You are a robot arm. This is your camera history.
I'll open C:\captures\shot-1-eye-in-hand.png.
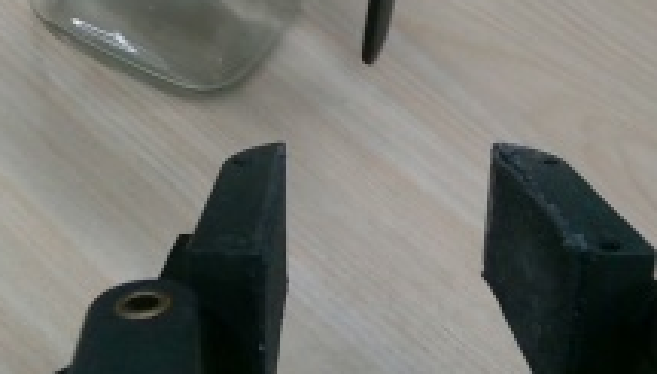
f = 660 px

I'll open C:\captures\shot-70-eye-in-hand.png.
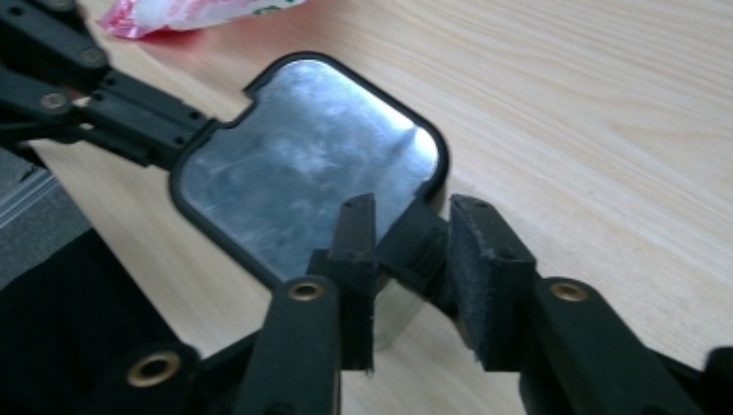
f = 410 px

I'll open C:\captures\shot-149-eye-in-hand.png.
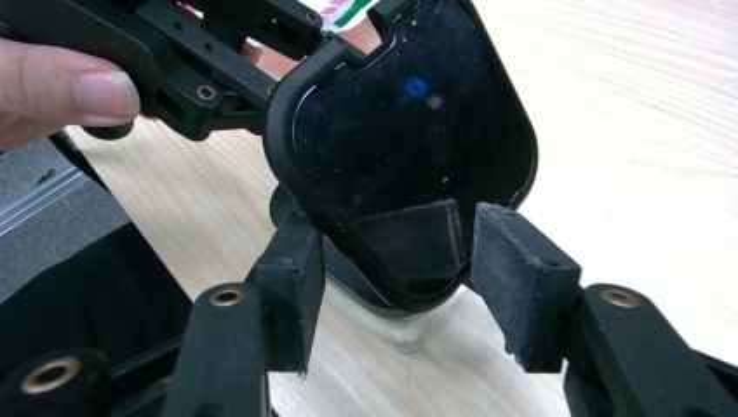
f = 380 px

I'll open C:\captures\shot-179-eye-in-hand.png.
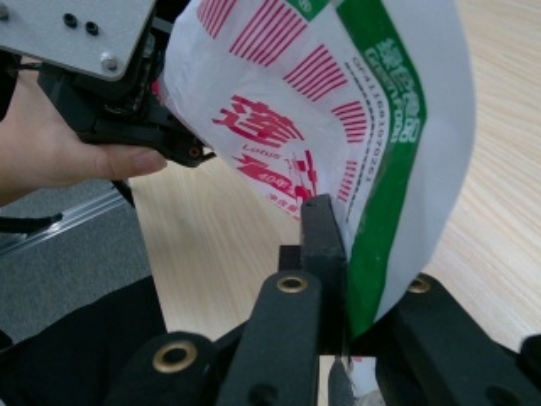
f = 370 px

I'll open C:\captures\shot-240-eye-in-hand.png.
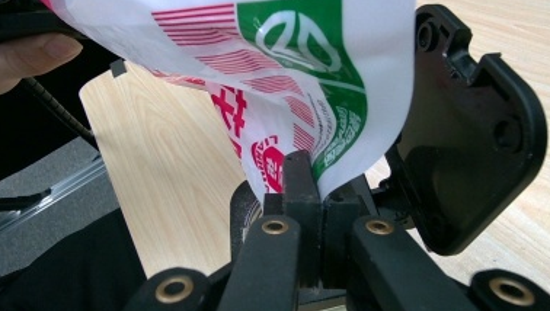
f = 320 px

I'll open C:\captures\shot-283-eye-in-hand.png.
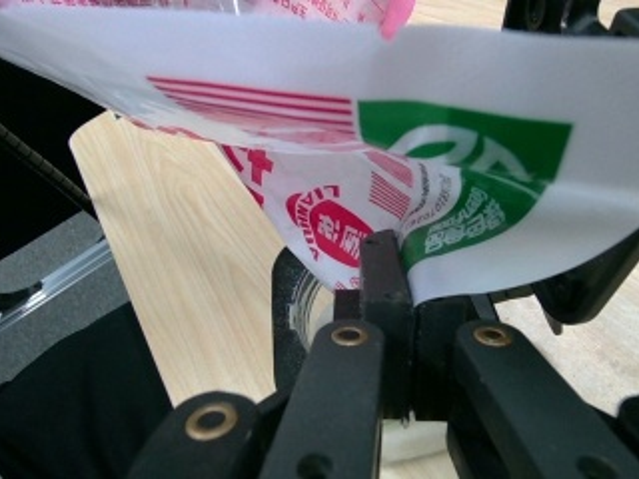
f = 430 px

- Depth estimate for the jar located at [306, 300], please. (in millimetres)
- ~158 millimetres
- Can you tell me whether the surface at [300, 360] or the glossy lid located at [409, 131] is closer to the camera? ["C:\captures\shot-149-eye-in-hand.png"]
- the surface at [300, 360]
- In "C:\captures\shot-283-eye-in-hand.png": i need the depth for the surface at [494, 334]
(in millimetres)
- ~74 millimetres
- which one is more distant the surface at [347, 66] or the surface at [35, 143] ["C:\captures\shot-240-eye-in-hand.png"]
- the surface at [35, 143]
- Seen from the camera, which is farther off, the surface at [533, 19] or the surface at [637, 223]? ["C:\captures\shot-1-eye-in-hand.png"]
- the surface at [533, 19]
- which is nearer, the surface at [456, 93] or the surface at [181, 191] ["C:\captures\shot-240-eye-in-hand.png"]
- the surface at [456, 93]
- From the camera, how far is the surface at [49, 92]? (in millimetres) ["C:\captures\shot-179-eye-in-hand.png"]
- ~176 millimetres
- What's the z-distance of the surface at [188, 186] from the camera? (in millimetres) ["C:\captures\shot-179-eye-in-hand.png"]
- ~364 millimetres
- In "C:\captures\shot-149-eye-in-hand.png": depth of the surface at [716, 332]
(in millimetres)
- ~178 millimetres
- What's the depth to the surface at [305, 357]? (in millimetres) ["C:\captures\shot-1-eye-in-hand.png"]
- ~163 millimetres
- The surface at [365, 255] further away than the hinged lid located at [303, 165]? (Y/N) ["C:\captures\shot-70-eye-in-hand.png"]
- N
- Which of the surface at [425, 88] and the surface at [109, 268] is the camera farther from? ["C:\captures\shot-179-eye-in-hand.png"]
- the surface at [109, 268]
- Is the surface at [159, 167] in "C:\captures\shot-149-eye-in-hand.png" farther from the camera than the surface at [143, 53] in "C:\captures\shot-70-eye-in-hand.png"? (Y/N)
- N
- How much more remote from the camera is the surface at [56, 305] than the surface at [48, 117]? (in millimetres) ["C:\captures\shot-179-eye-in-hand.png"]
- ~899 millimetres
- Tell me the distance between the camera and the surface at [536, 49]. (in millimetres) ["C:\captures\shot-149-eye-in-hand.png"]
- ~289 millimetres
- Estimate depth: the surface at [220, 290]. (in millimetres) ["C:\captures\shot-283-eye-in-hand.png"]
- ~283 millimetres
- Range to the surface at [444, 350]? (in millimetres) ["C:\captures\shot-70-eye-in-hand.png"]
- ~189 millimetres
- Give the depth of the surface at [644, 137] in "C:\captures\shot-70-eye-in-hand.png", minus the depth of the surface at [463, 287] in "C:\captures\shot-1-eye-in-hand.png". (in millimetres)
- 36 millimetres
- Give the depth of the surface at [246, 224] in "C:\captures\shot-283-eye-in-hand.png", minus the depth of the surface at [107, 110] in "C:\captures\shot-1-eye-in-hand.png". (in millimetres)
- 123 millimetres
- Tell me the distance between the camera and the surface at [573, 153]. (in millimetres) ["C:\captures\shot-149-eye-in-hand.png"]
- ~238 millimetres
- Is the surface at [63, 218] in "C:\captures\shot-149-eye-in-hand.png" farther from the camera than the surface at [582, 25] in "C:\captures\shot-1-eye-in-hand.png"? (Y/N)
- Y
